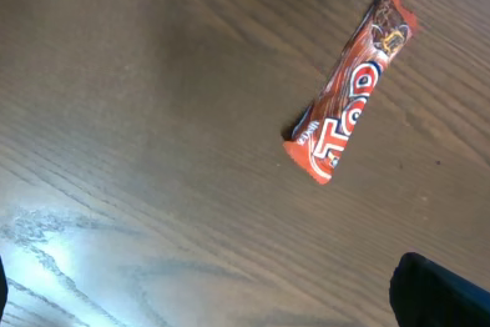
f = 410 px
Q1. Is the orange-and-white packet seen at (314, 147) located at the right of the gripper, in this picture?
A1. yes

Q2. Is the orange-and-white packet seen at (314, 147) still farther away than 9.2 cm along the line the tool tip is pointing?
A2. yes

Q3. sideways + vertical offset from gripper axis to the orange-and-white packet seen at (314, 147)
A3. 9.6 cm right, then 8.5 cm down

